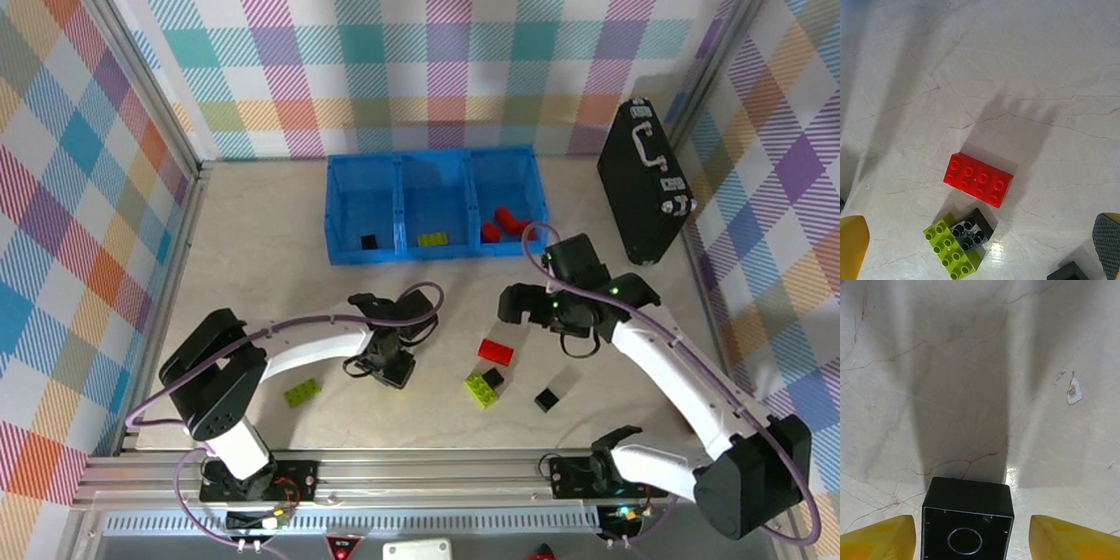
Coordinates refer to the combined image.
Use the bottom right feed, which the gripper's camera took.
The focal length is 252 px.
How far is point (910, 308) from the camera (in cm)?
8.5
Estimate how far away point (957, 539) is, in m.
0.092
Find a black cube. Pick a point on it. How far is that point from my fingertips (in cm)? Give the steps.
Where the fingertips would meet: at (972, 529), depth ≈ 9.3 cm
Black cube: at (968, 534), depth ≈ 9.1 cm
Ahead = object depth − fingertip depth = 9.1 − 9.3 = -0.2 cm
Right of the fingertips ≈ -0.1 cm
Down from the fingertips ≈ 0.1 cm
Straight-line distance = √(ahead² + right² + down²) = √((-0.2)² + (-0.1)² + 0.1²) = 0.2 cm
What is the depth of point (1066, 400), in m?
0.093
